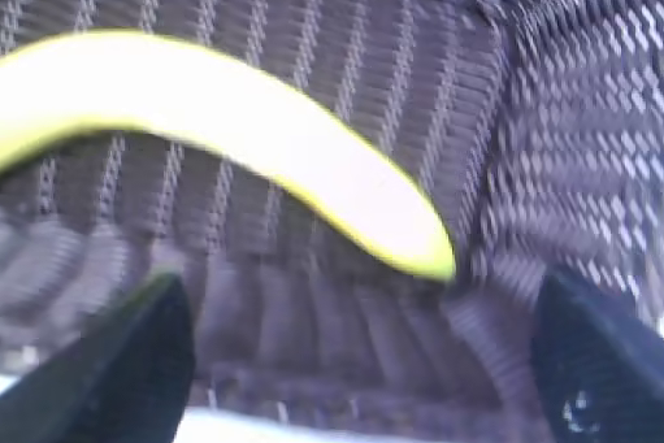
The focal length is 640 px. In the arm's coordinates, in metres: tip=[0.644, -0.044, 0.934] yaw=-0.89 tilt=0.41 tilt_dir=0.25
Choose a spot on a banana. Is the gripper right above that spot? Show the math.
Banana: pixel (76, 83)
Spot straight below the gripper: (298, 231)
Offset right in the picture ~ -0.081 m
Offset up in the picture ~ 0.058 m
Picture right, in the arm's axes = (cos(yaw), sin(yaw)) = (cos(-0.89), sin(-0.89)) = (0.629, -0.777)
Picture up, in the arm's axes = (-sin(yaw), cos(yaw)) = (0.777, 0.629)
Move = offset right * picture right + offset up * picture up = -0.081 * (0.629, -0.777) + 0.058 * (0.777, 0.629) = (-0.006, 0.099) m
New position = tip + move = (0.644, -0.044) + (-0.006, 0.099) = (0.638, 0.055) m
Length of the move = sqrt((-0.006)**2 + 0.099**2) = 0.099 m
Lined up (within 0.02 m)? 0.099 >= 0.02, so no
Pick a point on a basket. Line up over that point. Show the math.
Basket: pixel (532, 51)
Spot straight below the gripper: (298, 231)
Offset right in the picture ~ 0.095 m
Offset up in the picture ~ 0.075 m
Picture right, in the arm's axes = (cos(yaw), sin(yaw)) = (cos(-0.89), sin(-0.89)) = (0.629, -0.777)
Picture up, in the arm's axes = (-sin(yaw), cos(yaw)) = (0.777, 0.629)
Move = offset right * picture right + offset up * picture up = 0.095 * (0.629, -0.777) + 0.075 * (0.777, 0.629) = (0.118, -0.027) m
New position = tip + move = (0.644, -0.044) + (0.118, -0.027) = (0.762, -0.071) m
Length of the move = sqrt(0.118**2 + (-0.027)**2) = 0.121 m
Lined up already (within 0.02 m)? 0.121 >= 0.02, so no
